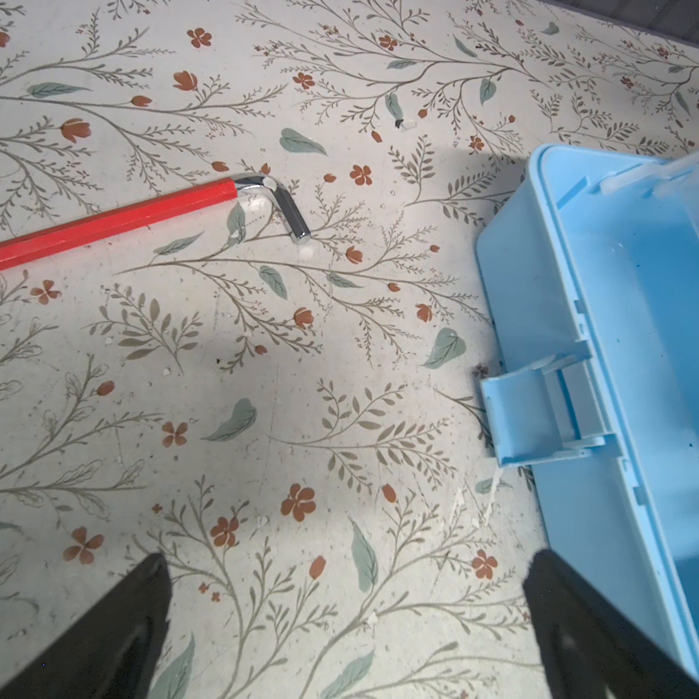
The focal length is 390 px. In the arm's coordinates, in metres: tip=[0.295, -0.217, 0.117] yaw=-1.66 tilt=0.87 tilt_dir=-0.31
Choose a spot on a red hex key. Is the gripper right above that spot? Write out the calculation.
Red hex key: at (110, 223)
Going straight down, the gripper lands at: (290, 546)
Gap right in the image ≈ -0.103 m
Gap up in the image ≈ 0.147 m
Image right, in the arm's axes = (cos(yaw), sin(yaw)) = (cos(-1.66), sin(-1.66)) = (-0.089, -0.996)
Image up, in the arm's axes = (-sin(yaw), cos(yaw)) = (0.996, -0.089)
Move = gap right × image right + gap up × image up = -0.103 × (-0.089, -0.996) + 0.147 × (0.996, -0.089) = (0.156, 0.090) m
Target = tip + move = (0.295, -0.217) + (0.156, 0.090) = (0.451, -0.127) m
Distance to move = √(0.156² + 0.090²) = 0.180 m
Lined up (within 0.02 m)? 0.180 ≥ 0.02, so no
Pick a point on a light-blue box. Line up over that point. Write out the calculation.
Light-blue box: at (638, 363)
Going straight down, the gripper lands at: (290, 546)
Gap right in the image ≈ 0.241 m
Gap up in the image ≈ 0.106 m
Image right, in the arm's axes = (cos(yaw), sin(yaw)) = (cos(-1.66), sin(-1.66)) = (-0.089, -0.996)
Image up, in the arm's axes = (-sin(yaw), cos(yaw)) = (0.996, -0.089)
Move = gap right × image right + gap up × image up = 0.241 × (-0.089, -0.996) + 0.106 × (0.996, -0.089) = (0.084, -0.249) m
Target = tip + move = (0.295, -0.217) + (0.084, -0.249) = (0.379, -0.466) m
Distance to move = √(0.084² + (-0.249)²) = 0.263 m
Lined up to begin with (within 0.02 m)? 0.263 ≥ 0.02, so no
